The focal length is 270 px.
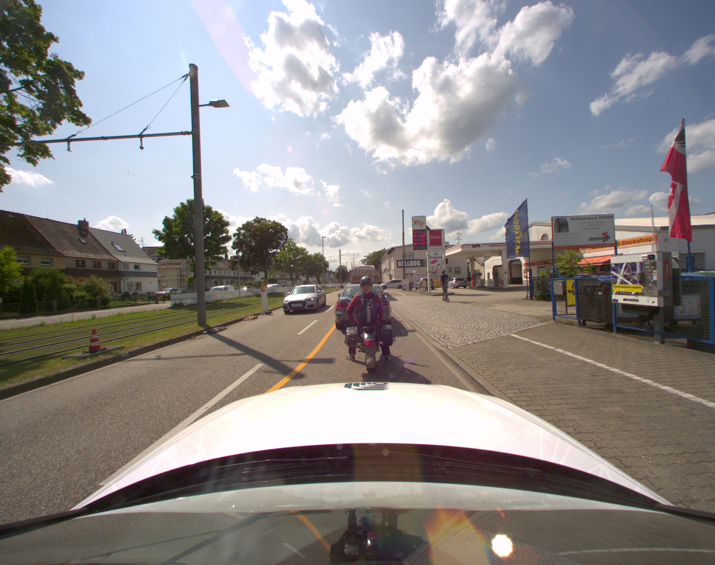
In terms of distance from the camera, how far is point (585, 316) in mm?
7081

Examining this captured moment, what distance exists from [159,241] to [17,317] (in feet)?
31.6

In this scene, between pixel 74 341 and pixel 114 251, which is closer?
pixel 74 341

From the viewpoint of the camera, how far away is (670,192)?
8.40 m

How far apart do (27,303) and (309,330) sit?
23.9 metres

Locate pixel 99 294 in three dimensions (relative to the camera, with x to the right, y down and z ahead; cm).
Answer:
(-2381, 120, 2422)

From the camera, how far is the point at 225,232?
26.3m

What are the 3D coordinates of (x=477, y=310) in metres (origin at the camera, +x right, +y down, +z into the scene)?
(4.98, 1.27, 11.59)

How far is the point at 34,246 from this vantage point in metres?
28.3

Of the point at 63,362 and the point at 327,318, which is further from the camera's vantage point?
the point at 327,318

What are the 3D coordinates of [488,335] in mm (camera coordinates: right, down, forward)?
(3195, 1375, 6796)

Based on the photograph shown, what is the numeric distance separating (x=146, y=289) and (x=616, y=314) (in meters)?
52.0

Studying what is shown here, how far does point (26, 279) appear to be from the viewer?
22.5 m

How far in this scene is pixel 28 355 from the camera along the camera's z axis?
6960 mm

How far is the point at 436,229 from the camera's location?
25502 mm

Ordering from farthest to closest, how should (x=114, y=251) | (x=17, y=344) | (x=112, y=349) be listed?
(x=114, y=251) → (x=17, y=344) → (x=112, y=349)

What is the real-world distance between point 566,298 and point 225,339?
34.1 ft

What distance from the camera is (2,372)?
5.20 meters

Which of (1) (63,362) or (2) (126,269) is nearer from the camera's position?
(1) (63,362)

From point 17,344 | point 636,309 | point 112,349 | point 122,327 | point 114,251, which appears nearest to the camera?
point 636,309

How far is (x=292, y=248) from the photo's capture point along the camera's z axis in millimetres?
59503

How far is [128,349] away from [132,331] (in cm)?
471

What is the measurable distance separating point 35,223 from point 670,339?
5107 centimetres
